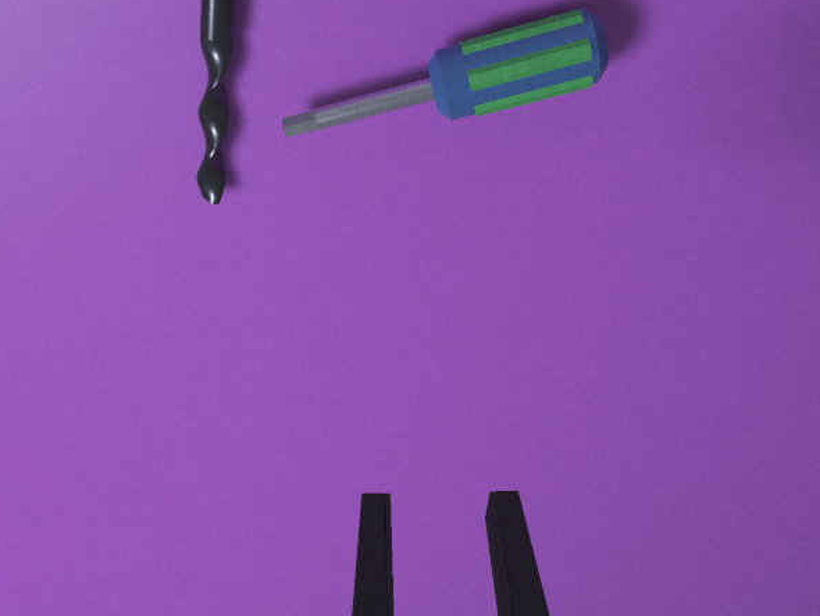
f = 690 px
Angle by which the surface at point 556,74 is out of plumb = 82°
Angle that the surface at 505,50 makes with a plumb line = 37°
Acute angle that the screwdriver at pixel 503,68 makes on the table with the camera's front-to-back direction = 80°
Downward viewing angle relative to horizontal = 47°
